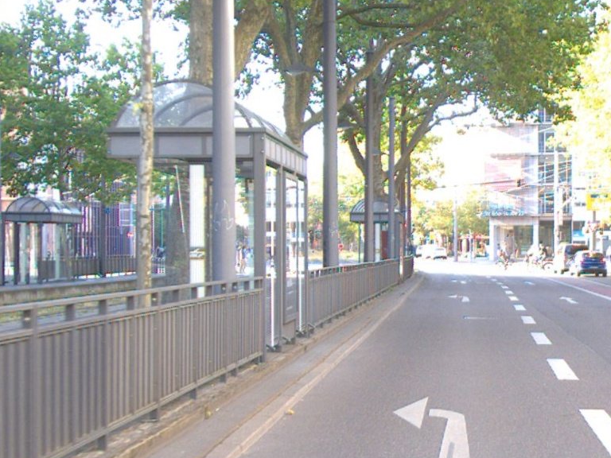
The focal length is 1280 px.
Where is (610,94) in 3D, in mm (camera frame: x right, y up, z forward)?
(17057, 7260, 70706)

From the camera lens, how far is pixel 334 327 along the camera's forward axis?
22.6 m

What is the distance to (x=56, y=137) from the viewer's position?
188ft

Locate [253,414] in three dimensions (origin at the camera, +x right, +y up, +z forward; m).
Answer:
(-0.45, -1.59, 11.65)

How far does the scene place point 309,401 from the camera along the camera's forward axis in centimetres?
1331

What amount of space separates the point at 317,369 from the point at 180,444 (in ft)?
21.1

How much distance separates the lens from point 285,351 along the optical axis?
54.1ft

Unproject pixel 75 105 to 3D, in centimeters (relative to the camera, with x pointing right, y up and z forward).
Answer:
(-941, 489, 5522)

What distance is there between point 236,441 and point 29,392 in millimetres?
3310

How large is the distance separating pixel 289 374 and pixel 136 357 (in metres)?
6.31

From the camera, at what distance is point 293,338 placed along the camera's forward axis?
57.5 feet

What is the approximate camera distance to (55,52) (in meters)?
53.6

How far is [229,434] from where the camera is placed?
10.4m

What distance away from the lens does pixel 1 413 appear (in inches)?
260

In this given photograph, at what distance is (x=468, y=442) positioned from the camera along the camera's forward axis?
1054 centimetres

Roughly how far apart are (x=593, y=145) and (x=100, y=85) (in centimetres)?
3306
